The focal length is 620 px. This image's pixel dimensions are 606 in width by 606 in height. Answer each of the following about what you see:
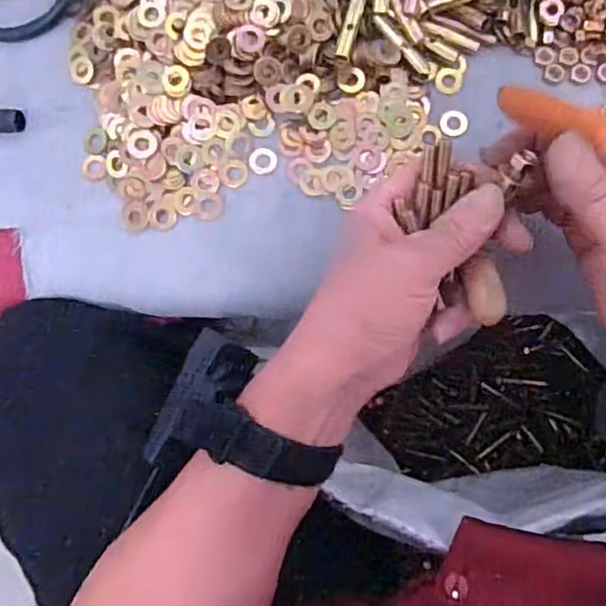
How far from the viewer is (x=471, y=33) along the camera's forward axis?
355 millimetres

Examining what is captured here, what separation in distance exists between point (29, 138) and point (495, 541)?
0.362m

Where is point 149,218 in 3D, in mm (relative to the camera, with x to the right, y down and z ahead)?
(-89, -50, 368)

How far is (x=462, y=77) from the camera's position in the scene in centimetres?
35.9

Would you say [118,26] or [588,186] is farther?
[118,26]

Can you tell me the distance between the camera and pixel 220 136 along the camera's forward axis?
0.362m

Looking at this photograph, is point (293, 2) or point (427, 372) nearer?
point (293, 2)

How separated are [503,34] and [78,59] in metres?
0.260

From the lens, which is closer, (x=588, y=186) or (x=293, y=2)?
(x=588, y=186)

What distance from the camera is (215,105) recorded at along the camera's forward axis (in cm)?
35.9

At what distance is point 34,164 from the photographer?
1.253 feet

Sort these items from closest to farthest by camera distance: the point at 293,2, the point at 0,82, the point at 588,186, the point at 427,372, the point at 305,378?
the point at 588,186 → the point at 305,378 → the point at 293,2 → the point at 0,82 → the point at 427,372

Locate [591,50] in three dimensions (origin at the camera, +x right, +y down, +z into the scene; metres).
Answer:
(0.174, -0.153, 0.345)

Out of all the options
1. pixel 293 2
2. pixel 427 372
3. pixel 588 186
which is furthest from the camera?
pixel 427 372

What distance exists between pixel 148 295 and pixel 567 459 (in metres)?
0.487

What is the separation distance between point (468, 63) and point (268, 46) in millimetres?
122

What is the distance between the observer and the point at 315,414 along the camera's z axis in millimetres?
302

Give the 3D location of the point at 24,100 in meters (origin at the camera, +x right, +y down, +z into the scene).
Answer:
(-0.170, -0.126, 0.386)

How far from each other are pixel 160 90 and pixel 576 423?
533 mm

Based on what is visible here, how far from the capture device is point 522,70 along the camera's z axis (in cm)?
35.5

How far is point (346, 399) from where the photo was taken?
308 mm

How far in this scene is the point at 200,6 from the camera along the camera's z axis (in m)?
0.344

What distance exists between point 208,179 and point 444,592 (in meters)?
0.266
